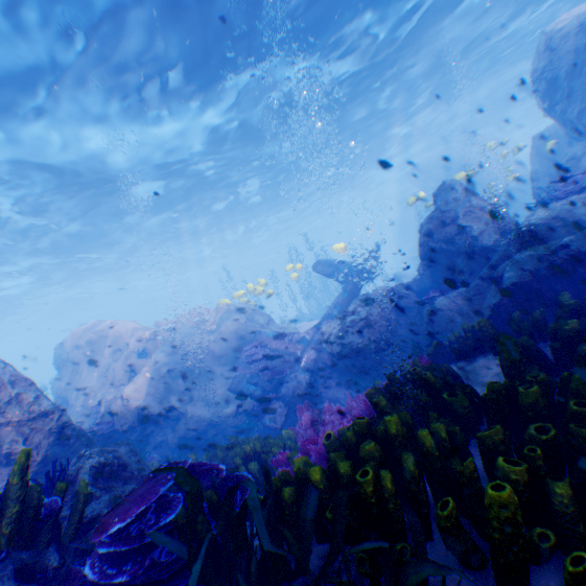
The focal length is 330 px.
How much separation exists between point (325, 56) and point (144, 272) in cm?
3704

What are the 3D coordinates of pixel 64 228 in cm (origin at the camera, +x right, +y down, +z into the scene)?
(-1525, -430, 2151)

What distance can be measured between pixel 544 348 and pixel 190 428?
992cm

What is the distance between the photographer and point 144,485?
3.03 m

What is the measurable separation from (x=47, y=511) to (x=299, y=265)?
52.7 ft

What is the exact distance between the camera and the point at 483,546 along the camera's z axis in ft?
7.00

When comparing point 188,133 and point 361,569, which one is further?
point 188,133

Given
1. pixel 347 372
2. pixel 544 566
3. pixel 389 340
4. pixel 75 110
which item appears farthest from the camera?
pixel 75 110

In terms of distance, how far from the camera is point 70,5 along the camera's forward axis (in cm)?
863

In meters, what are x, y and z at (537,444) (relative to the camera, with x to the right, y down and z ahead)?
(1.58, 0.98, 2.25)

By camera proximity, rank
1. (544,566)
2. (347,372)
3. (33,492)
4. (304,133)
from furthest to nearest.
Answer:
1. (304,133)
2. (347,372)
3. (33,492)
4. (544,566)

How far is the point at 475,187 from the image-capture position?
38.4 m

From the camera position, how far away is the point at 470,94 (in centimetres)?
2638

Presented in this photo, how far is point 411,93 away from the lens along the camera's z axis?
72.4 ft

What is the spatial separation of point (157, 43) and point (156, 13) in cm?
109

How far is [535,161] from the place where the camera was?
52.6 feet

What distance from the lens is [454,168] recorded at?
1560 inches

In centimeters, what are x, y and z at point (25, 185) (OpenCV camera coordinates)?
(-1280, -514, 1537)

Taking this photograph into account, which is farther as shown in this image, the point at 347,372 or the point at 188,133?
the point at 188,133

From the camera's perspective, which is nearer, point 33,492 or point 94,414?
point 33,492

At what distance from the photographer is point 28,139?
12.6 meters

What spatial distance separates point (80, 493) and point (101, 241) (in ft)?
91.5

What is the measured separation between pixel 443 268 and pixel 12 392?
1220 cm
